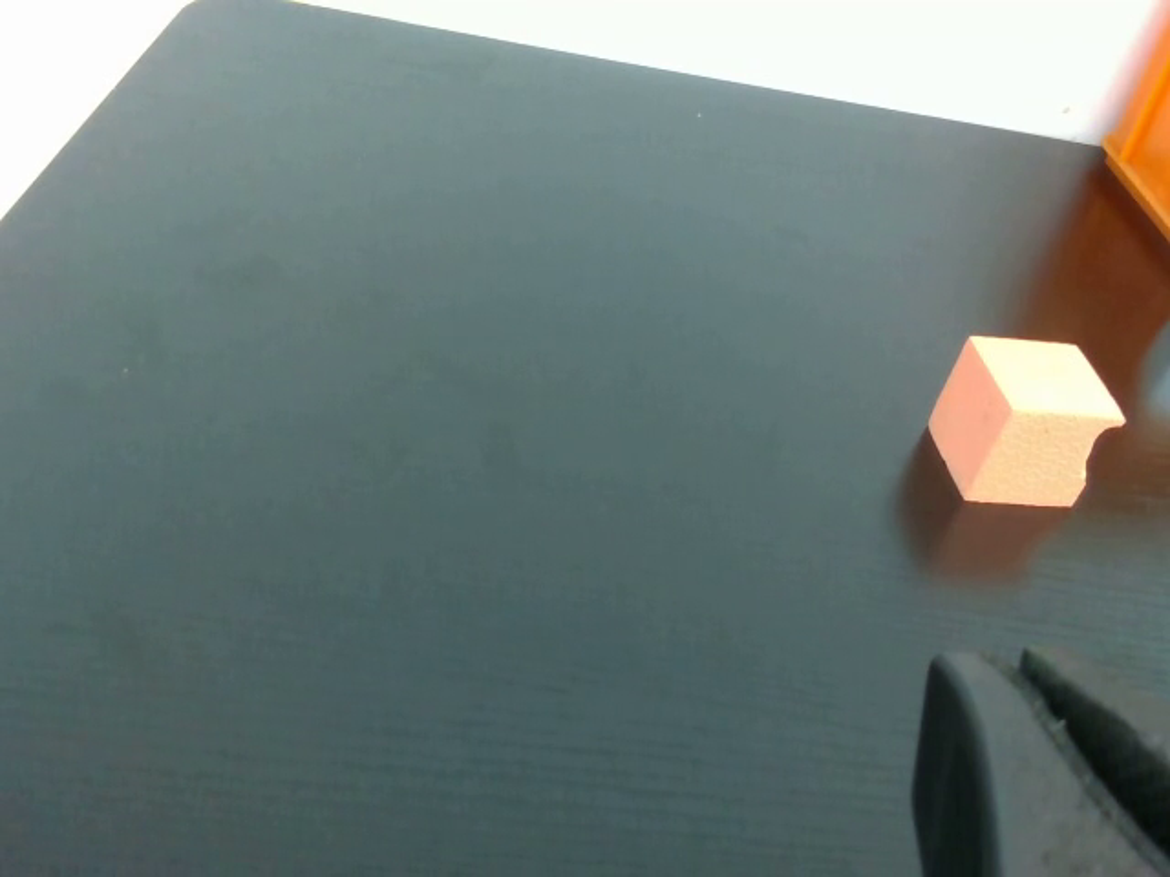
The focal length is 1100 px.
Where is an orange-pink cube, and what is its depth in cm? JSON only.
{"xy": [1019, 421], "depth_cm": 32.3}
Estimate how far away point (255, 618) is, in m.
0.27
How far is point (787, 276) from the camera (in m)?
0.43
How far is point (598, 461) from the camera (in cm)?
32.8
